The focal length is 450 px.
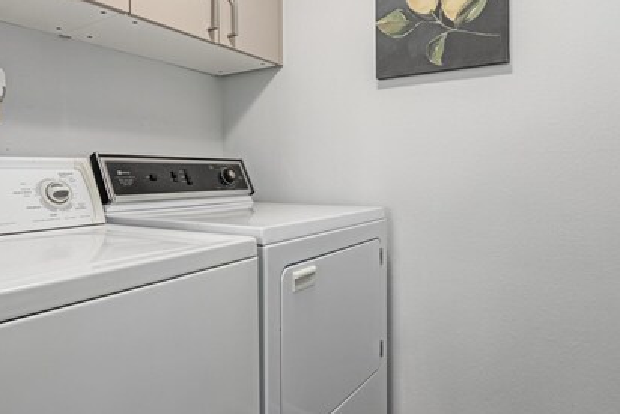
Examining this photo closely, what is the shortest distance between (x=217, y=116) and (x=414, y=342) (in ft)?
4.33

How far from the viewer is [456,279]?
5.46ft

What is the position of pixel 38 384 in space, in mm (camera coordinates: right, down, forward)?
(-372, 242, 595)

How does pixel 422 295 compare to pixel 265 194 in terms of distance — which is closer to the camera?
pixel 422 295

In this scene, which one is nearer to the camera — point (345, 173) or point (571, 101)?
point (571, 101)

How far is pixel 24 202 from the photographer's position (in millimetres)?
1100

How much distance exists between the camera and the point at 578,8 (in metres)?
1.40

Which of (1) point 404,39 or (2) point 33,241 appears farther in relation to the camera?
(1) point 404,39

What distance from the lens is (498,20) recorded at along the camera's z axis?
4.88 feet

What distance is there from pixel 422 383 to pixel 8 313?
152 centimetres

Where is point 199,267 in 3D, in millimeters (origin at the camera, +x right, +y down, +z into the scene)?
(-216, 115, 859)

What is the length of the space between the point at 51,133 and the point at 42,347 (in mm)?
1068

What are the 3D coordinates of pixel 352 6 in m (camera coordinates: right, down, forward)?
(0.17, -0.80, 1.76)

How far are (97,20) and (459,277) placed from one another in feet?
4.84

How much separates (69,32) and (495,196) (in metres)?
1.53

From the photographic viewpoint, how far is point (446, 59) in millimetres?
1578

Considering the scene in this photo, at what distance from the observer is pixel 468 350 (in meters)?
1.66

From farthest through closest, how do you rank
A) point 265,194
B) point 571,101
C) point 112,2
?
1. point 265,194
2. point 571,101
3. point 112,2

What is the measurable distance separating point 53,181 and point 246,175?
0.84 metres

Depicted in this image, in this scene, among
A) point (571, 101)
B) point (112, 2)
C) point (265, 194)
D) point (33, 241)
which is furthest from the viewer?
point (265, 194)

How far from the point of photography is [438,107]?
1.64 m

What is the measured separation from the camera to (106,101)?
62.8 inches

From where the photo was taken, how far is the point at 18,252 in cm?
83
